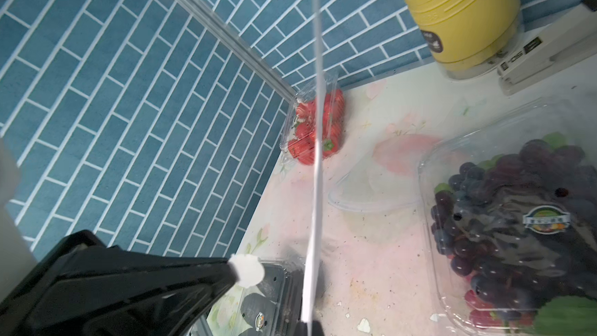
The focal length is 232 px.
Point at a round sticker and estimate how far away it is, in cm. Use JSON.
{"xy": [546, 218], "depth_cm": 18.2}
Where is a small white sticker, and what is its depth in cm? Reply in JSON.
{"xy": [363, 326], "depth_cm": 34.0}
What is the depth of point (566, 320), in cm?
15.7
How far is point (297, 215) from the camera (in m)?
0.56
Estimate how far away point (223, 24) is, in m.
0.65
